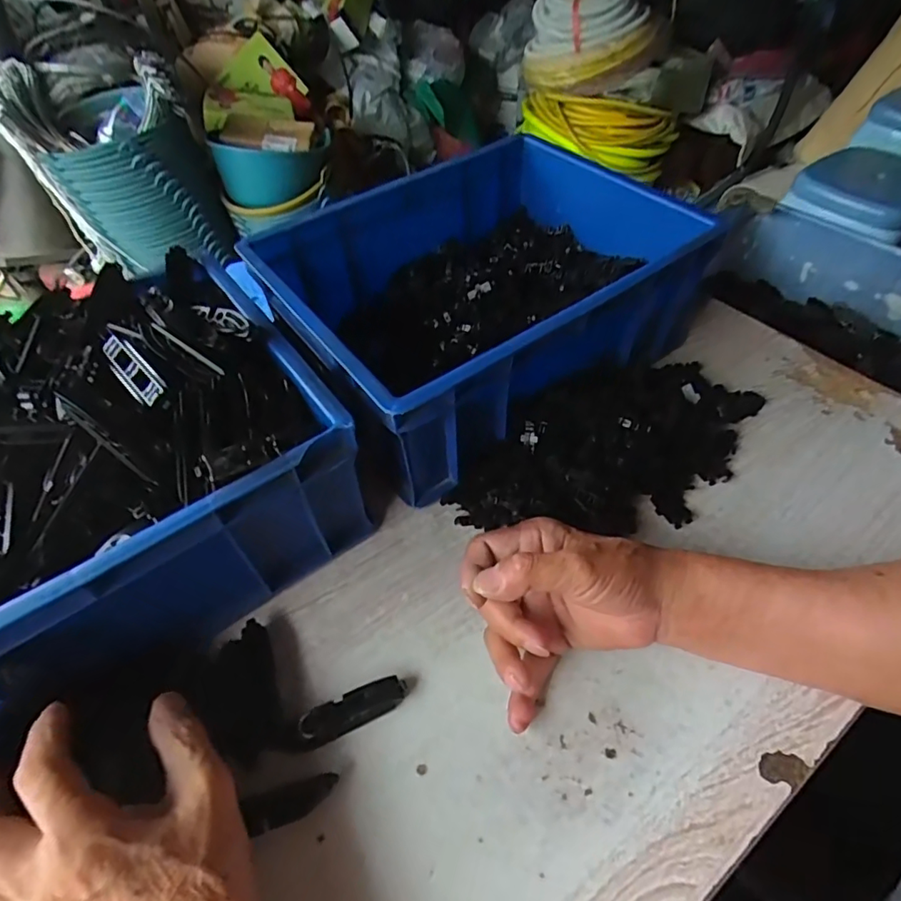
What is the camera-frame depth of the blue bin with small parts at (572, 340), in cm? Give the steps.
Edge pixels: (385, 443), (730, 224)
Actual size parallel to the image plane ≈ 37.9 cm
Size in the image = sqrt((730 - 385)^2 + (443 - 224)^2) = 409 px
Focal length ≈ 550 px
Distance = focal length * actual size / size in the image = 550 * 37.9 / 409 = 51.0 cm
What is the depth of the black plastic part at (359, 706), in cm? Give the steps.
Edge pixels: (300, 734), (407, 686)
Actual size parallel to the image plane ≈ 7.4 cm
Size in the image = sqrt((407 - 300)^2 + (734 - 686)^2) = 117 px
Distance = focal length * actual size / size in the image = 550 * 7.4 / 117 = 34.8 cm
